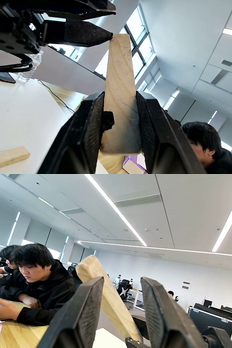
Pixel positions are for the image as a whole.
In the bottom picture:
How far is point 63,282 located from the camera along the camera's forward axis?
796 mm

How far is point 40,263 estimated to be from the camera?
69.6cm

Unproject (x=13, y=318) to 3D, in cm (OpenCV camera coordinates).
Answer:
(-53.0, 24.6, 54.0)

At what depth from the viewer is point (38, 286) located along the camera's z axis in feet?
2.486

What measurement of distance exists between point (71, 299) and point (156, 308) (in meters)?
0.050

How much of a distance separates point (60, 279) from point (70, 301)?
2.726 ft

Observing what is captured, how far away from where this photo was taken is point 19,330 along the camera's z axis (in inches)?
19.96

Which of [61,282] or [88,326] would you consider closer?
[88,326]

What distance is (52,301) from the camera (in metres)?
0.736

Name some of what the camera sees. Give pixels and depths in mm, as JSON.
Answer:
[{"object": "wooden bar", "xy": [112, 301], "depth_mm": 129}]

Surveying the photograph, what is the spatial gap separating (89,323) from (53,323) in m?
0.020

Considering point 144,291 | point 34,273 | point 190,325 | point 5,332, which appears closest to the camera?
point 190,325

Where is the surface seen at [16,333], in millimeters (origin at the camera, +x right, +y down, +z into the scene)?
(-466, 290, 485)

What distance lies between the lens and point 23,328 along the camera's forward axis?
530 millimetres

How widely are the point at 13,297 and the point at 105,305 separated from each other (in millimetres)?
967

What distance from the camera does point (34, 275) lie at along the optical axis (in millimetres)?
700

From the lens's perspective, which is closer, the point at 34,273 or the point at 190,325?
the point at 190,325

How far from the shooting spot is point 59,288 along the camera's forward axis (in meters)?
0.770
